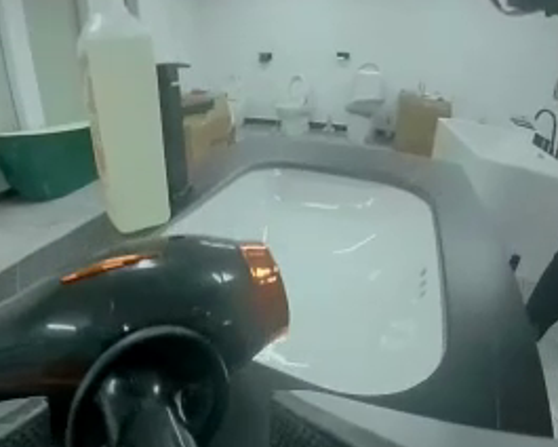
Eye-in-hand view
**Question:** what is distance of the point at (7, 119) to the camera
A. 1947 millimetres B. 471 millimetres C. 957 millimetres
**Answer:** A.

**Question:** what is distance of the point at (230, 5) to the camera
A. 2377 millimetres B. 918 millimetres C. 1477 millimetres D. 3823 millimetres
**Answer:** D.

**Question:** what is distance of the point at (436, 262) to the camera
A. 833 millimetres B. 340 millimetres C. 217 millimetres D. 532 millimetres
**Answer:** B.

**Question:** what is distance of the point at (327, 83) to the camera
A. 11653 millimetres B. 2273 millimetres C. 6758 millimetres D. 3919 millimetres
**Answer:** D.

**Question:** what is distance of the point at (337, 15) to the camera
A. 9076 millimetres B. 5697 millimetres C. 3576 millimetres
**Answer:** C.

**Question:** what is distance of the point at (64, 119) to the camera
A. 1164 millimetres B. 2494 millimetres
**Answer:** B.

